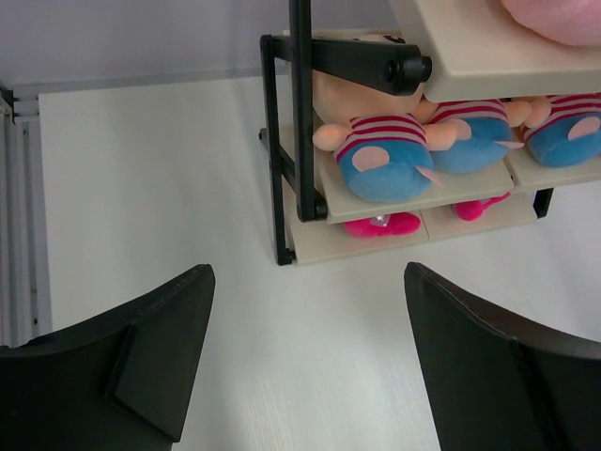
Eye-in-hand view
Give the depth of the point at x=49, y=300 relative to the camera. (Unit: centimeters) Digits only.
50.8
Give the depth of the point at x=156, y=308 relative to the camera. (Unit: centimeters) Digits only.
9.6
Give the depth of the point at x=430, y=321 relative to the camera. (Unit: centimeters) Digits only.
11.6
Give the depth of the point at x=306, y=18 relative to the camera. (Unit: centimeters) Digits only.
29.3
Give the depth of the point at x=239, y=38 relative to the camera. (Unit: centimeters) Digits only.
62.6
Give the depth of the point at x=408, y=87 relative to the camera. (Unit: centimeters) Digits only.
19.2
